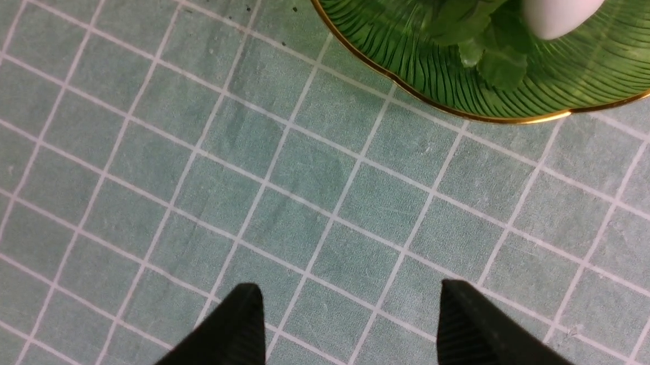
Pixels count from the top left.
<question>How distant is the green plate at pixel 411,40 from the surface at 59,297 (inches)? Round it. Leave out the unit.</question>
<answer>11</answer>
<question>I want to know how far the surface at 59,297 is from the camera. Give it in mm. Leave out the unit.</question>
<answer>330</answer>
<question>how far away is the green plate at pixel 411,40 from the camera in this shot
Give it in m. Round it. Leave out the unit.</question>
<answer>0.30</answer>
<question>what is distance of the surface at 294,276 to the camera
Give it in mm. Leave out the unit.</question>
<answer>313</answer>
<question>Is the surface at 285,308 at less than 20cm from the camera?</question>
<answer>no</answer>
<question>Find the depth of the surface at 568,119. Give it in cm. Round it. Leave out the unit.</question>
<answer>29</answer>
